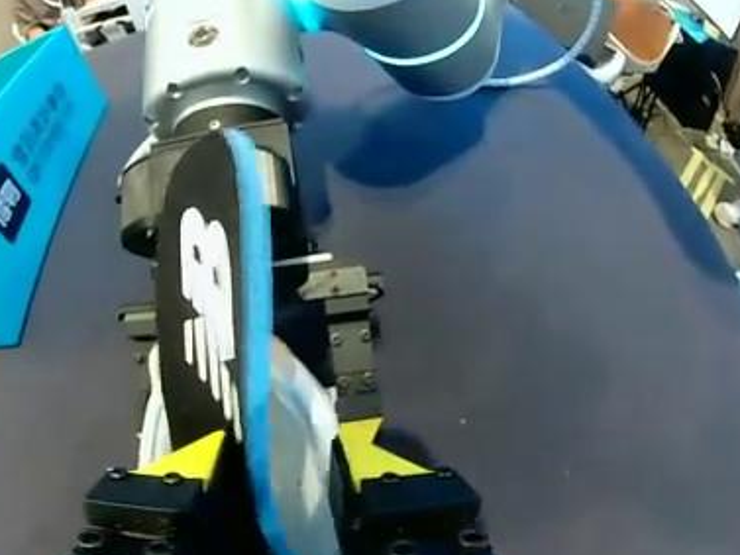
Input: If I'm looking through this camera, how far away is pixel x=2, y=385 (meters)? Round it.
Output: Its depth is about 0.23 meters.
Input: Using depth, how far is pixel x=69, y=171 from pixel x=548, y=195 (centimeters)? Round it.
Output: Just about 47 centimeters.
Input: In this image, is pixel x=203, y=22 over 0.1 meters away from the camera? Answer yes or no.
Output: yes
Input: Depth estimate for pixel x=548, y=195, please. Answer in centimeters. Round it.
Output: About 33 centimeters from the camera.
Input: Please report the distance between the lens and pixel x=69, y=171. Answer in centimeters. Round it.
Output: Approximately 35 centimeters.
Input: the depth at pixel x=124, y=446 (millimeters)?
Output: About 214 millimeters.
